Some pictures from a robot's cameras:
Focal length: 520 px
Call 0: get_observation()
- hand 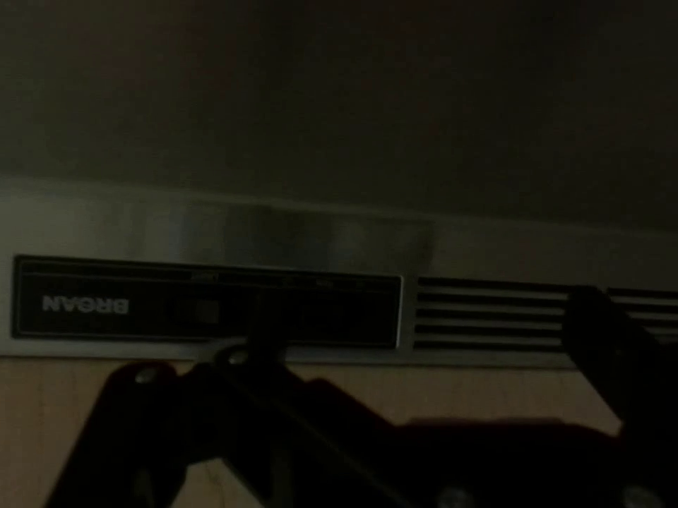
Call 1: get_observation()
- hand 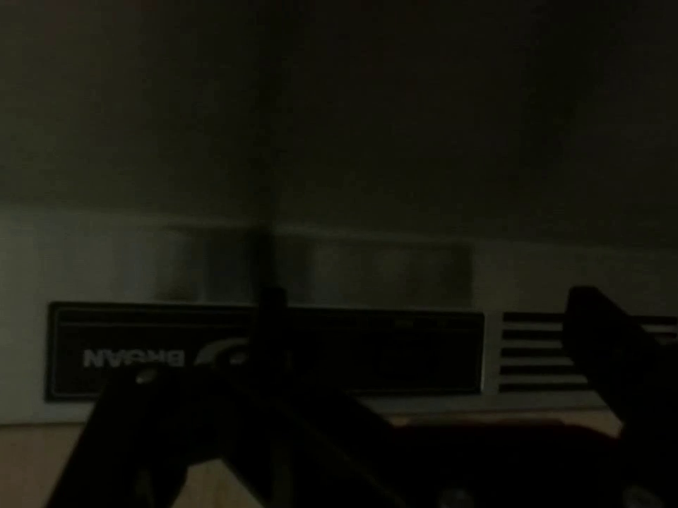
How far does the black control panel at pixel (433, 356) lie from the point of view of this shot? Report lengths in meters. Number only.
0.182
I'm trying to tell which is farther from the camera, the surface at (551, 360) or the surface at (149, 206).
surface at (551, 360)
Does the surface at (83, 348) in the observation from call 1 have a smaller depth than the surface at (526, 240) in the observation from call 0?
Yes
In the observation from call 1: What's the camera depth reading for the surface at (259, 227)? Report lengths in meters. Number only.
0.162
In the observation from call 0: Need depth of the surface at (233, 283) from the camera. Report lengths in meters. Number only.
0.195
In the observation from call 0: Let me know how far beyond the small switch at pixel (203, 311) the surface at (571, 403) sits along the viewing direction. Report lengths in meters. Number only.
0.040
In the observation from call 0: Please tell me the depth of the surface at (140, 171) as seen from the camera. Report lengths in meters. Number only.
0.182
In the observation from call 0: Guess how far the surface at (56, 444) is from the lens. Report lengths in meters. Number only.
0.190
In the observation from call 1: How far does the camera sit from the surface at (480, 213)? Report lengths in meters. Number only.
0.180
